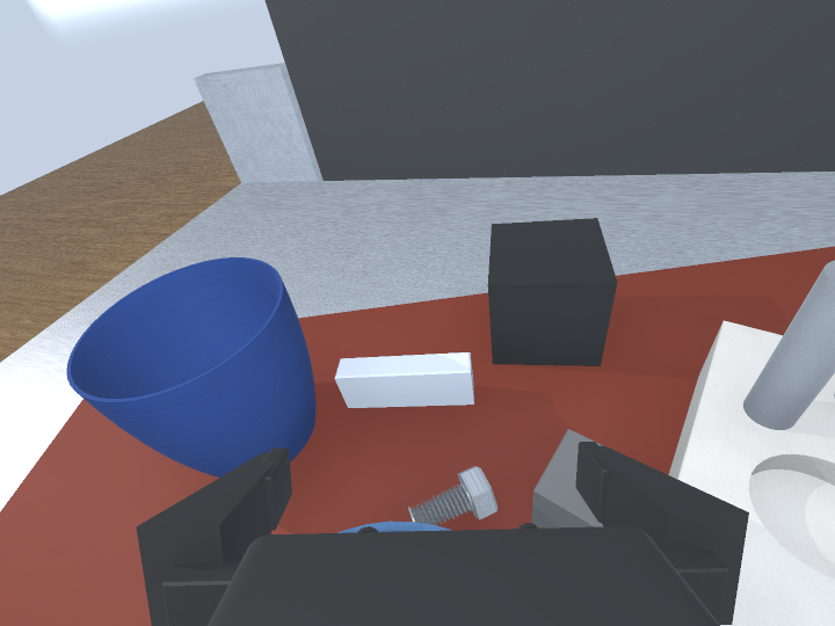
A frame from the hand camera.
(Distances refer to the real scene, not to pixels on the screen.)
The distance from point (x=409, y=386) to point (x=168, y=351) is 12.8 cm.
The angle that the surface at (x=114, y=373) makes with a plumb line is 3 degrees.
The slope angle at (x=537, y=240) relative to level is 0 degrees.
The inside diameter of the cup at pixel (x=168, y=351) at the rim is 8.5 cm.
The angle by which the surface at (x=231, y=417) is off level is 85 degrees.
